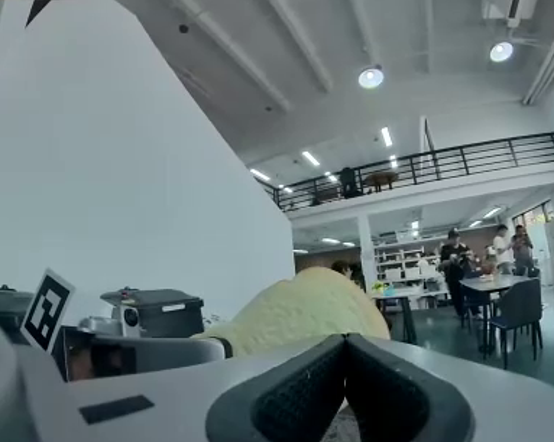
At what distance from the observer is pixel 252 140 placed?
22.924 feet

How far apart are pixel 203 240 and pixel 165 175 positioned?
2.284 feet

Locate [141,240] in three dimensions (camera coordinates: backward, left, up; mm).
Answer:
(-1675, 1058, -140)

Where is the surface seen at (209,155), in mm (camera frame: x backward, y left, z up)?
(-2485, 775, 724)

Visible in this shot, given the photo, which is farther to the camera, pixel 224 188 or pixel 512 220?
pixel 512 220

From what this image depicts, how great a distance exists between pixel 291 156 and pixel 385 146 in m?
3.23

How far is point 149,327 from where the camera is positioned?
99.1 cm

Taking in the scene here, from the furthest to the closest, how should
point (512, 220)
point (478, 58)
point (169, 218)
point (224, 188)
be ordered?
1. point (512, 220)
2. point (478, 58)
3. point (224, 188)
4. point (169, 218)

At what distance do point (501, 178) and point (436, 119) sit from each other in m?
2.32

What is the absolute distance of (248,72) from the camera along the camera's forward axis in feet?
16.43

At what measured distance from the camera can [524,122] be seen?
2780mm

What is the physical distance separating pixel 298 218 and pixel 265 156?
2493 mm

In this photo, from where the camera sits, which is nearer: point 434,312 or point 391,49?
point 434,312

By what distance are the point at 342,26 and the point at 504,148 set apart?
4.66 metres

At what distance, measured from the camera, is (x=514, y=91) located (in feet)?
9.38

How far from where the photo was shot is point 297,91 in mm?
5699

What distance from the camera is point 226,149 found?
2.76 meters

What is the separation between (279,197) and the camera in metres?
6.65

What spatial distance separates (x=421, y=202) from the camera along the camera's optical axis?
3.96 m

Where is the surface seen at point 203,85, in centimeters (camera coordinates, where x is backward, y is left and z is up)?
(-550.0, 211.3, 351.9)

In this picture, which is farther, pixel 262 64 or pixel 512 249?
pixel 262 64

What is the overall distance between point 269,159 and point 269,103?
173.0 centimetres

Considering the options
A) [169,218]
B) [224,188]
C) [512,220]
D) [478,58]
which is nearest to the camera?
[169,218]
